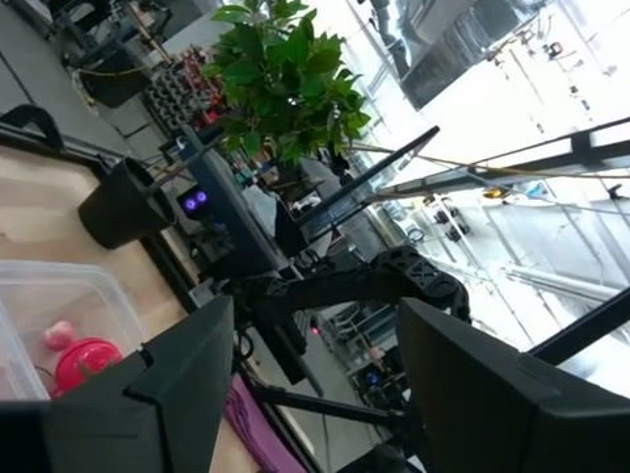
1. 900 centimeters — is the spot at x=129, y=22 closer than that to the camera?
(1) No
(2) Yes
(2) Yes
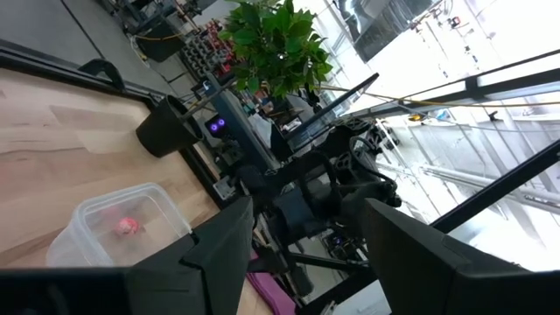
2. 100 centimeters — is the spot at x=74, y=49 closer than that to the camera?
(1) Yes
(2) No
(2) No
